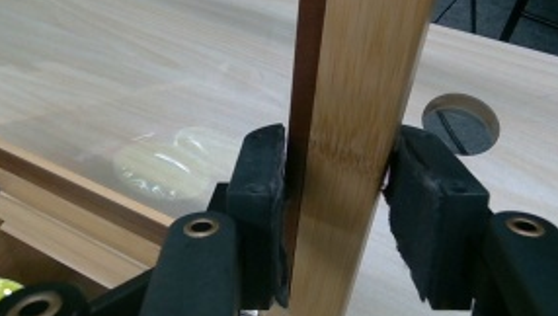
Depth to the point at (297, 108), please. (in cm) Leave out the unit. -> 8
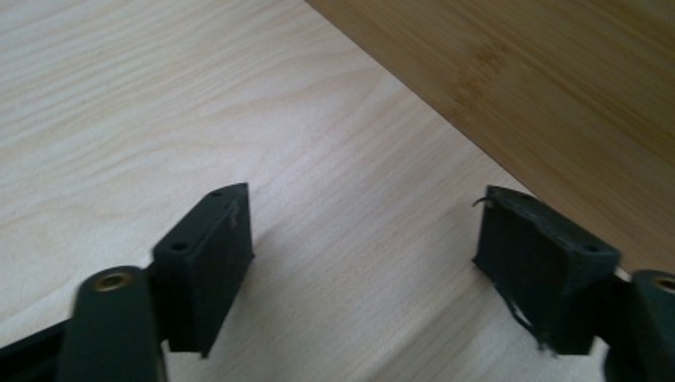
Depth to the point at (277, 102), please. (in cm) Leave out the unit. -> 13
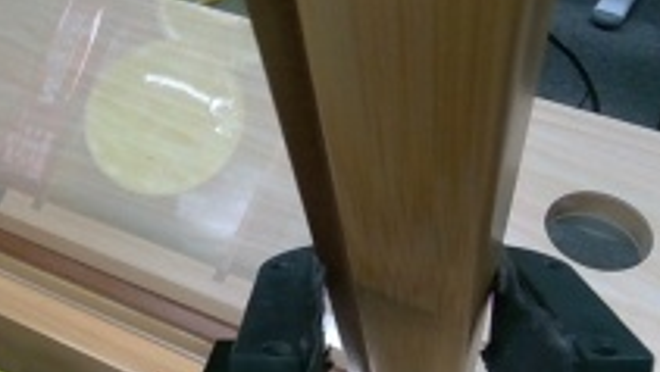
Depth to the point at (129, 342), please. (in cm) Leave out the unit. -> 19
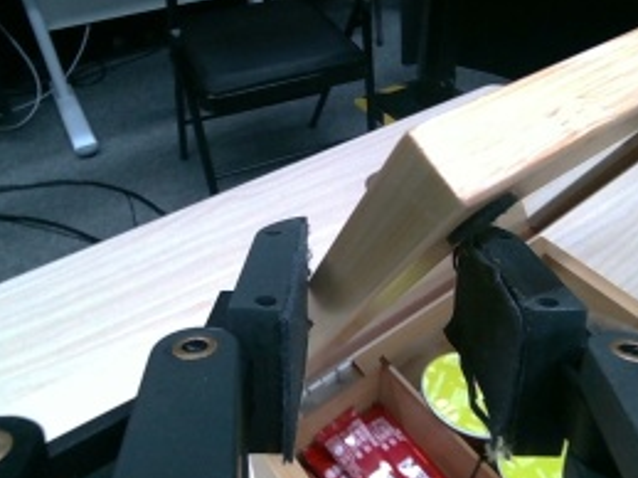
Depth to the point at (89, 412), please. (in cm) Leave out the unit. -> 35
